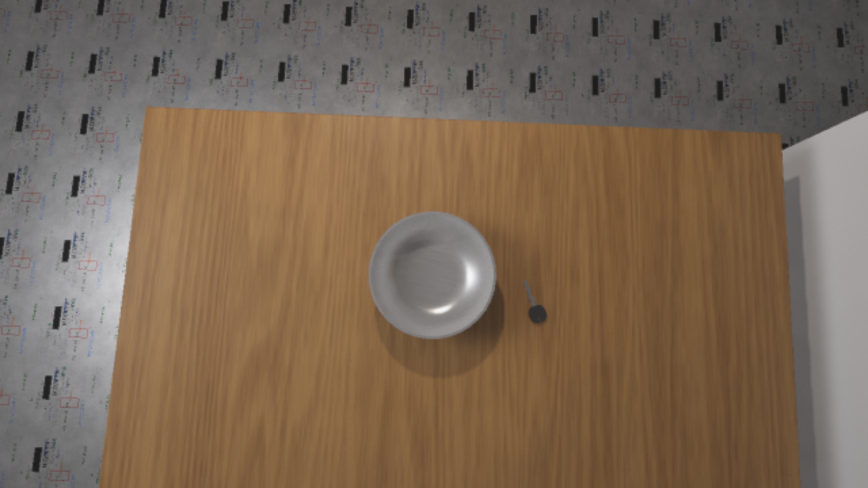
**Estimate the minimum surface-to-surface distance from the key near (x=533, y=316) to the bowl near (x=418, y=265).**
5 cm

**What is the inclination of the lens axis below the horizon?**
82 deg

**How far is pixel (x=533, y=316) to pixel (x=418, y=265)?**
15 cm

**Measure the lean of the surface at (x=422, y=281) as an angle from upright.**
90 deg

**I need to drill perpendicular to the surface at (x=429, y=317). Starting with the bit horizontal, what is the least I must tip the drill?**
50 deg

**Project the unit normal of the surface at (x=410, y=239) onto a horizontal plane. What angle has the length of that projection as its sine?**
41 deg

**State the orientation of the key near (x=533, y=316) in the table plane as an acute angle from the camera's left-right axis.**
71 deg

